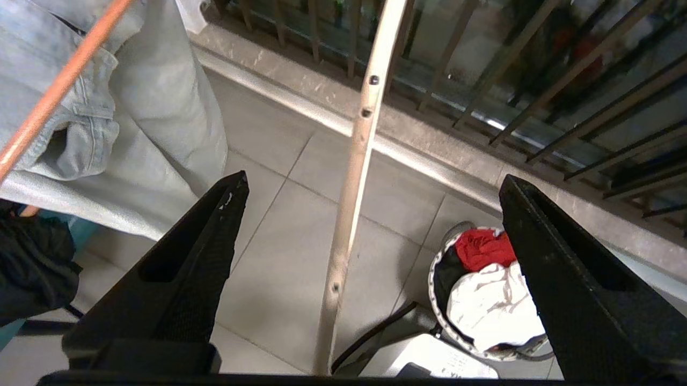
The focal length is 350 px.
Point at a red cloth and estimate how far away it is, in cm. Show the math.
Pixel: (483, 249)
Edges: (480, 227), (486, 265)
Span in the image = √((486 − 480)² + (265 − 227)²) = 38 px
Real span ≈ 11.2 cm
Distance from the camera = focal length × real span / span in the image = 350 × 11.2 / 38 = 103.2 cm
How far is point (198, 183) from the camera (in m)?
0.888
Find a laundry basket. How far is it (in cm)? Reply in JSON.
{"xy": [436, 291], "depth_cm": 99.7}
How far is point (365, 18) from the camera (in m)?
0.903
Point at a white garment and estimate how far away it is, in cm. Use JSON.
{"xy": [494, 313], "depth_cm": 90.2}
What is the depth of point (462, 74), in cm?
91.6
